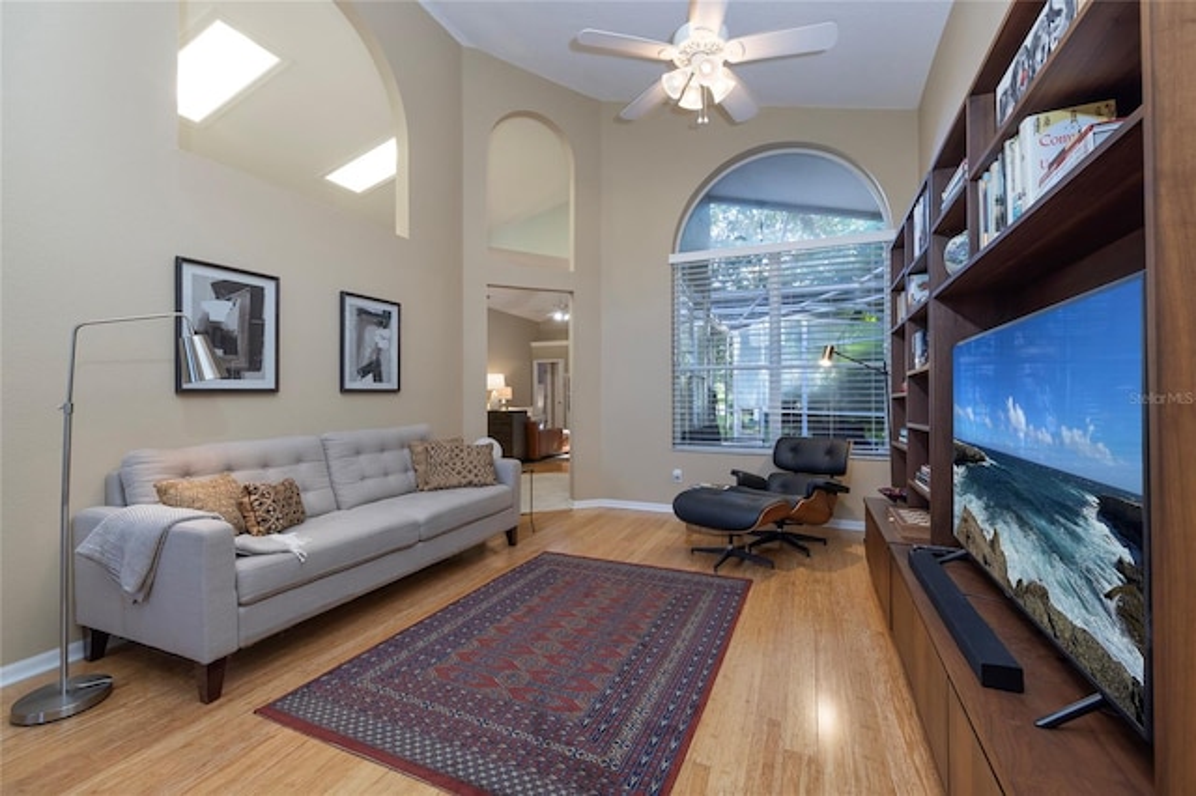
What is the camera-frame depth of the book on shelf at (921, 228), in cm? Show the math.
Opposite edges: (921, 193), (920, 255)
Physical size across the view ≈ 30.4 cm
Size in the image = √((921 - 920)² + (255 - 193)²) = 62 px
Focal length ≈ 510 px
Depth = focal length · physical size / size in the image = 510 · 30.4 / 62 = 250.1 cm
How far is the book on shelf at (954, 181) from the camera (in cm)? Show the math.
Opposite edges: (967, 161), (940, 207)
Physical size across the view ≈ 20.9 cm
Size in the image = √((967 - 940)² + (207 - 161)²) = 53 px
Depth = focal length · physical size / size in the image = 510 · 20.9 / 53 = 201.1 cm
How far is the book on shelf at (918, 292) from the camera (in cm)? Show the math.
Opposite edges: (916, 273), (916, 307)
Physical size across the view ≈ 18.1 cm
Size in the image = 307 - 273 = 34 px
Depth = focal length · physical size / size in the image = 510 · 18.1 / 34 = 271.5 cm
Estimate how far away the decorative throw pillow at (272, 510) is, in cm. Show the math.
Opposite edges: (239, 507), (304, 507)
Physical size across the view ≈ 31.3 cm
Size in the image = 304 - 239 = 65 px
Depth = focal length · physical size / size in the image = 510 · 31.3 / 65 = 245.6 cm
